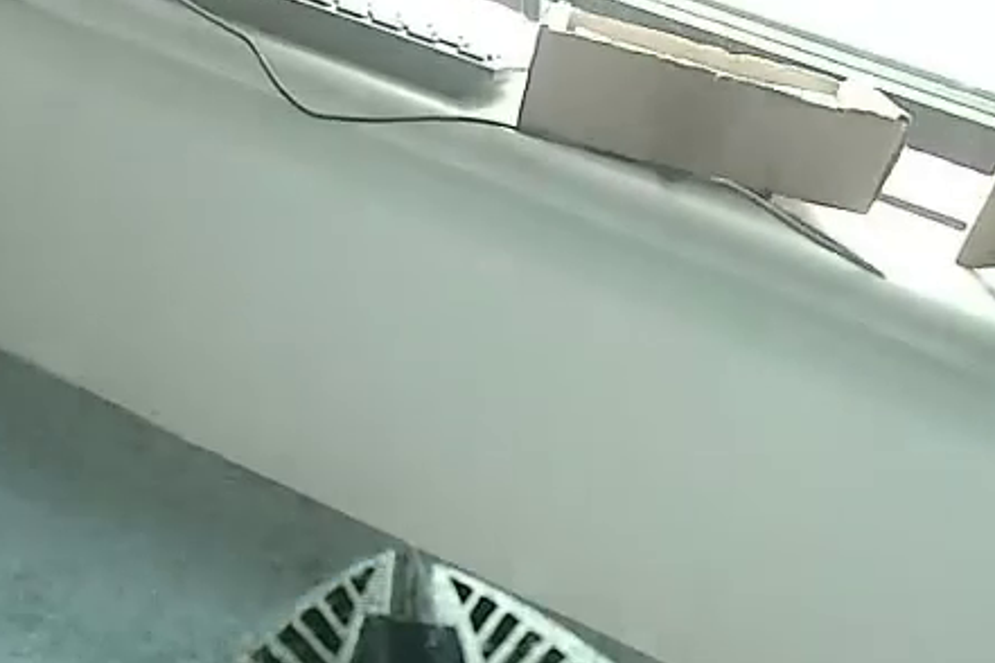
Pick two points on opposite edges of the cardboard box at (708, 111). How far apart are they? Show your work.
True size ≈ 17.0 cm
Opposite edges: (531, 66), (897, 159)
Apparent size = sqrt((897 - 531)^2 + (159 - 66)^2) = 378 px
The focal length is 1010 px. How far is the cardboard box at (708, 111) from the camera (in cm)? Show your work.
Depth = focal length * true size / apparent size = 1010 * 17.0 / 378 = 45.4 cm
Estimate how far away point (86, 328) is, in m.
0.662
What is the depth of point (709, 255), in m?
0.466
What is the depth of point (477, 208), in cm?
53.4
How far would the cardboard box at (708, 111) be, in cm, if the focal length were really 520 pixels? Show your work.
Depth = focal length * true size / apparent size = 520 * 17.0 / 378 = 23.4 cm
